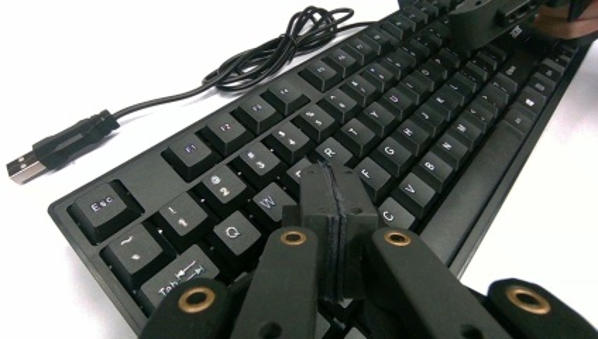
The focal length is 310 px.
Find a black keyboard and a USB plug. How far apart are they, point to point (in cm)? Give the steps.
Black keyboard: at (408, 109), depth ≈ 16.9 cm
USB plug: at (58, 149), depth ≈ 13.3 cm
Offset across the image ≈ 16.7 cm
Depth offset = 16.9 - 13.3 = 3.6 cm
Distance = √(offset across the image² + depth offset²) = √(16.7² + 3.6²) = 17.1 cm
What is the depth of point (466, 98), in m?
0.18
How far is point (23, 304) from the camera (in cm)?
10.7
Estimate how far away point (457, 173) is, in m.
0.15
